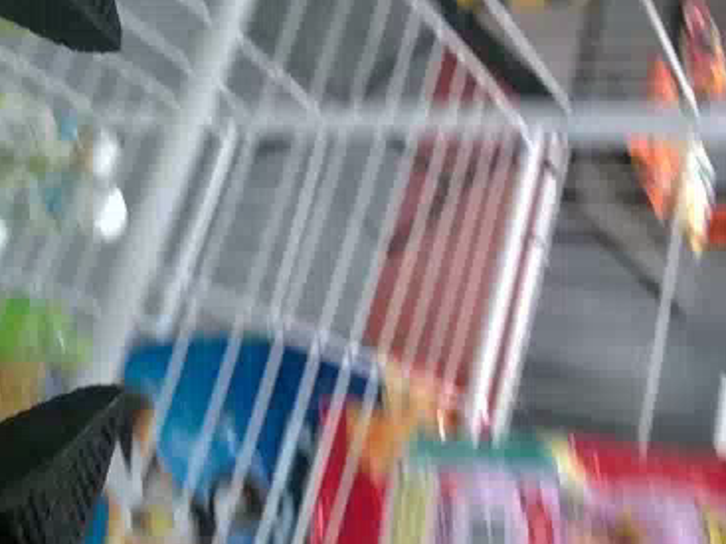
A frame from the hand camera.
Can you tell how far the spot at pixel <655, 129> is from the camera?
(A) 747 mm
(B) 1270 mm
(C) 439 mm
C

Can you tell how far the spot at pixel <649, 66> is from the camera?
(A) 1191 mm
(B) 2285 mm
(C) 8420 mm
(D) 4387 mm
A

Can you tell how far the spot at pixel <14, 12> is from the camera?
(A) 625 mm
(B) 68 mm
(C) 142 mm
(D) 298 mm
C

Can you tell how far the spot at pixel <432, 463> is from the camera?
(A) 360 mm
(B) 197 mm
(C) 659 mm
A

Can you tell how far the spot at pixel <479, 493> is from the camera?
(A) 192 mm
(B) 349 mm
B

Can you tell how far the spot at pixel <182, 410> is from the camera?
(A) 666 mm
(B) 1003 mm
(C) 1509 mm
(D) 443 mm
D

Calculate the distance from the spot at pixel <479, 493> to the spot at pixel <182, 410>.
(A) 108 mm
(B) 66 mm
(C) 178 mm
C

